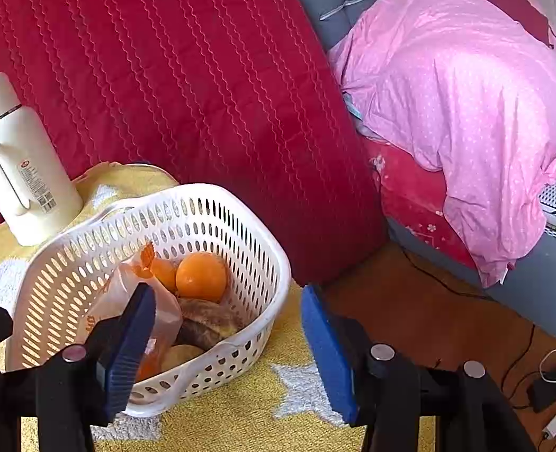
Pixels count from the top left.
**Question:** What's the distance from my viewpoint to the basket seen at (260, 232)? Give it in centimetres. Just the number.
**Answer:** 18.4

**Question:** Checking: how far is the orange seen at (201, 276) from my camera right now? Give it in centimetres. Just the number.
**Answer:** 22.3

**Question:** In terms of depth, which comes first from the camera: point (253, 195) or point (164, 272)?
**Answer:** point (164, 272)

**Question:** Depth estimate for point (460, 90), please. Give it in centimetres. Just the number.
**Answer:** 71.8

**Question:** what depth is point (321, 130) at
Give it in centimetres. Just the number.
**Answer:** 101.3

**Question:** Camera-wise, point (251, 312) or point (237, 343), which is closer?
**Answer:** point (237, 343)

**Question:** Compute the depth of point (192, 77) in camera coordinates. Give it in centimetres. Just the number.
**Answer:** 81.3

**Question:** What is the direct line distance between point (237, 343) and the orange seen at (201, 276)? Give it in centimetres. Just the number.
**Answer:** 10.5

